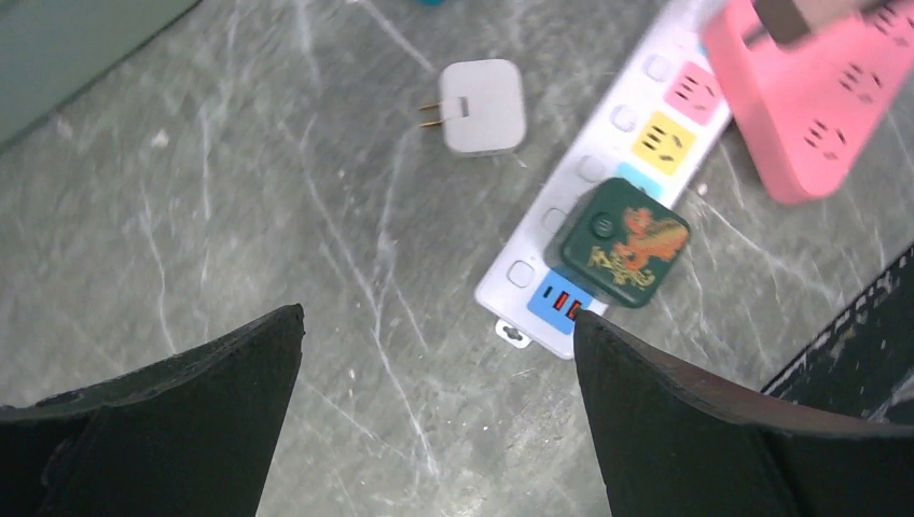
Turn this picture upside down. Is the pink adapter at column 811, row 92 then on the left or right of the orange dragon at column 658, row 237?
Left.
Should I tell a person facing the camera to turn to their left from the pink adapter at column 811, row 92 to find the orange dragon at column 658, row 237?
No.
